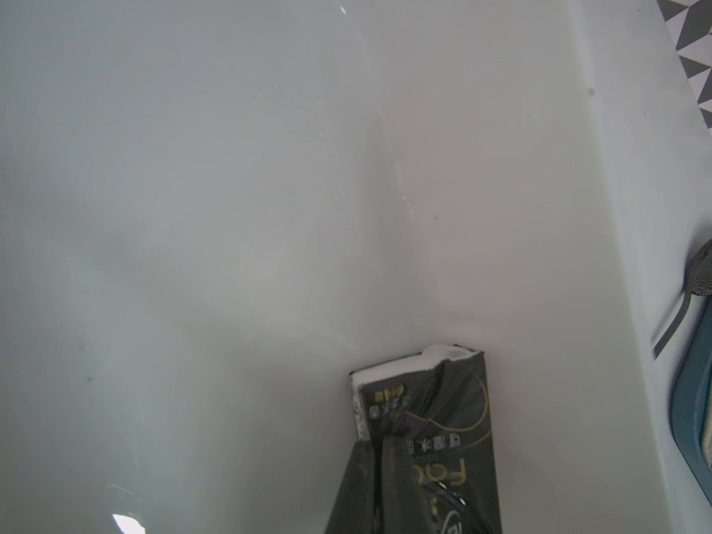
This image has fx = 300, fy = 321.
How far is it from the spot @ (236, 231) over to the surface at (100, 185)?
Straight-line distance, the spot @ (236, 231) to the surface at (100, 185): 37mm.
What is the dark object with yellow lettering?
It is a small packet, apparently of tissues.
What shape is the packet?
The packet is roughly rectangular.
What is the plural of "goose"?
Geese
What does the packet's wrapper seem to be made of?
Thin, shiny plastic
